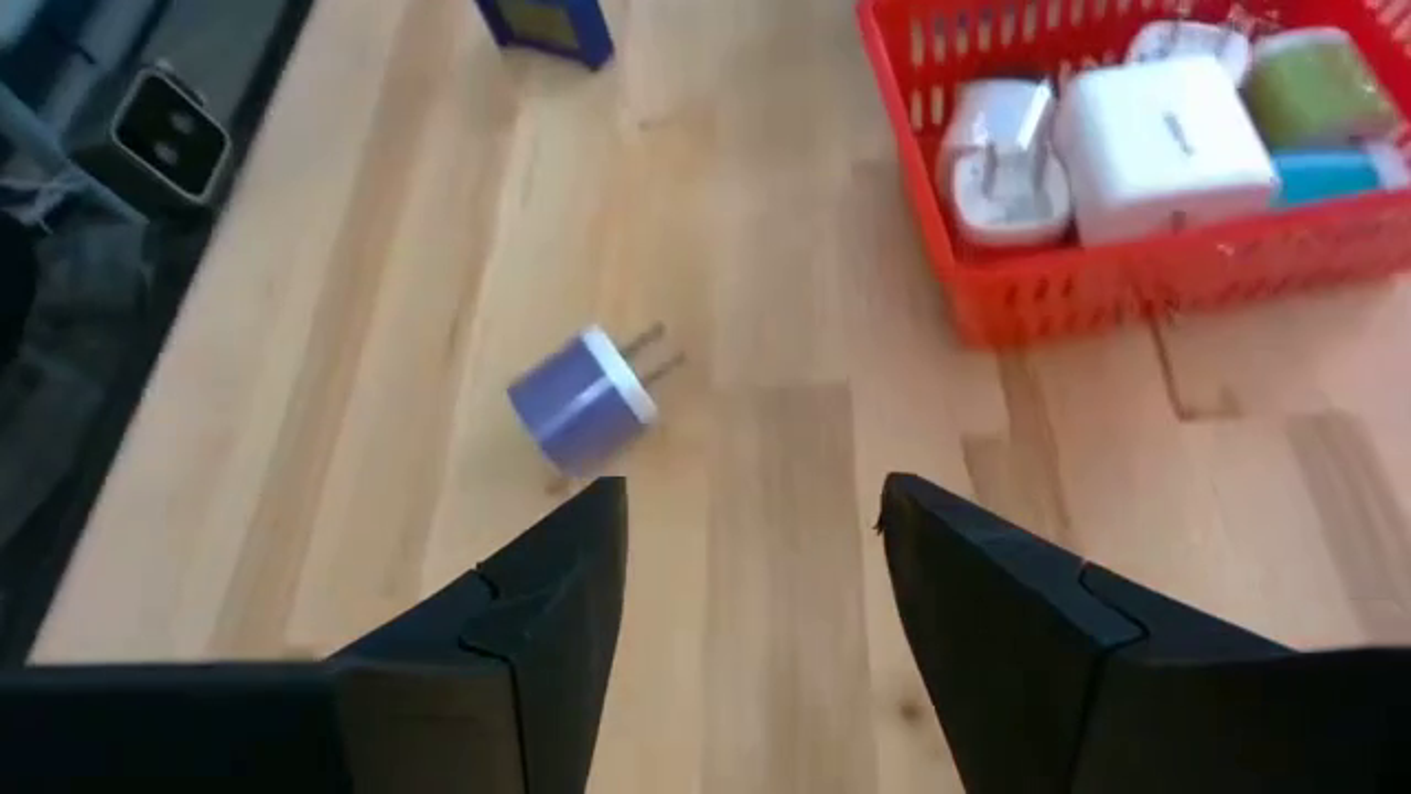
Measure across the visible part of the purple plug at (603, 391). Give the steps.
Real span ≈ 3.4 cm
Opposite edges: (568, 345), (636, 435)
Span in the image = √((636 - 568)² + (435 - 345)²) = 113 px
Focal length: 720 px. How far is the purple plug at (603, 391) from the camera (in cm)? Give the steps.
Distance from the camera = focal length × real span / span in the image = 720 × 3.4 / 113 = 21.7 cm
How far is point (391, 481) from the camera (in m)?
0.24
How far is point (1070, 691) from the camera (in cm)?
6.3
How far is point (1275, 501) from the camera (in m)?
0.18
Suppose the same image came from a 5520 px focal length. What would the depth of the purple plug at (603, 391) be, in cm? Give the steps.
Distance from the camera = focal length × real span / span in the image = 5520 × 3.4 / 113 = 166.1 cm
